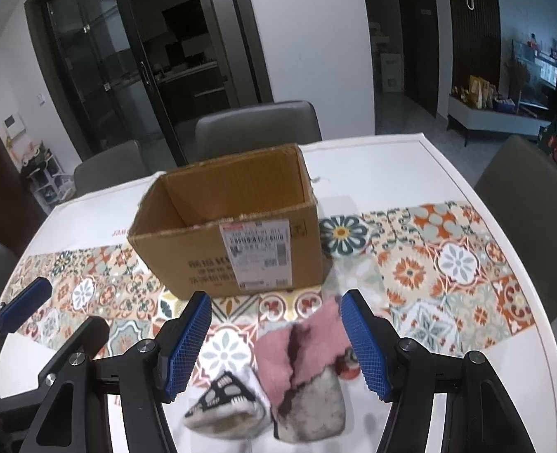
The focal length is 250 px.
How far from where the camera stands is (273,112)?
2.150 feet

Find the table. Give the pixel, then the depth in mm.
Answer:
[388,173], 510 mm

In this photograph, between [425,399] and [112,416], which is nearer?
[425,399]

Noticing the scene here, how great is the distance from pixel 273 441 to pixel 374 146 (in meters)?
0.646

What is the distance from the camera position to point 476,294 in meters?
0.281

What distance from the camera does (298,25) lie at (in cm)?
100.3

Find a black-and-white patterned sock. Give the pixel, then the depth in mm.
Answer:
[227, 405], 196 mm

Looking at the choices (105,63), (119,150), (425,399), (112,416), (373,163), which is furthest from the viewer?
(105,63)

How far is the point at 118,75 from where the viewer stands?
1.218 metres

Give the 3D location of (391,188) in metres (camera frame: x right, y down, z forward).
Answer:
(0.229, -0.077, 0.476)

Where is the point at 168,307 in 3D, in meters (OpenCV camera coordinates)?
(-0.179, 0.132, 0.371)

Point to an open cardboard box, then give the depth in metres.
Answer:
(239, 232), 0.267 metres

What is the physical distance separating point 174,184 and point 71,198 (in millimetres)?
1840

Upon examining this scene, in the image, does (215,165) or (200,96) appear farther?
(200,96)

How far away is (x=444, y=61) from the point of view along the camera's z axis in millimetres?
1684

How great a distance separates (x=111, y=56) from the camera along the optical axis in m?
1.115

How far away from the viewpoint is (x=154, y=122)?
1.511 m

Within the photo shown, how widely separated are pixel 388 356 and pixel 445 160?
0.601 metres

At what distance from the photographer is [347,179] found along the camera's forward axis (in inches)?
20.48

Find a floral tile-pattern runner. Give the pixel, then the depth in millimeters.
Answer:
(454, 265), 324 millimeters

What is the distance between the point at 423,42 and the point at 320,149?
2.773 metres
